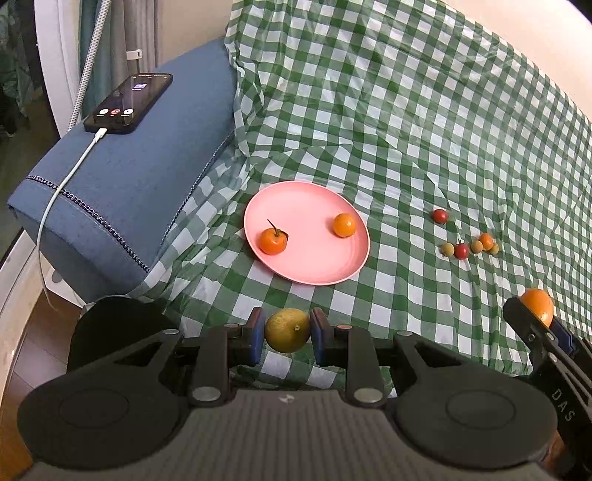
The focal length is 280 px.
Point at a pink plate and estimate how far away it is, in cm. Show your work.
Pixel: (315, 258)
Opposite edges: (248, 204), (365, 262)
Size in the image = √((365 − 248)² + (262 − 204)²) = 131 px
True size ≈ 19.8 cm
Depth = focal length × true size / size in the image = 280 × 19.8 / 131 = 42.3 cm
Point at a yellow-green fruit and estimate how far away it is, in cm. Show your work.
Pixel: (288, 326)
Opposite edges: (287, 308), (287, 353)
Size in the image = 353 − 308 = 45 px
True size ≈ 2.1 cm
Depth = focal length × true size / size in the image = 280 × 2.1 / 45 = 13.1 cm
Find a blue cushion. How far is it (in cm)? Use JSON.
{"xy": [136, 179], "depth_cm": 26.2}
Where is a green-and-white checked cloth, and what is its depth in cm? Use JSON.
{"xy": [403, 107], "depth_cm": 58.5}
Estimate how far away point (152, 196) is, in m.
0.283
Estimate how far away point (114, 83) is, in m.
0.602
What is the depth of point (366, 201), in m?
0.515
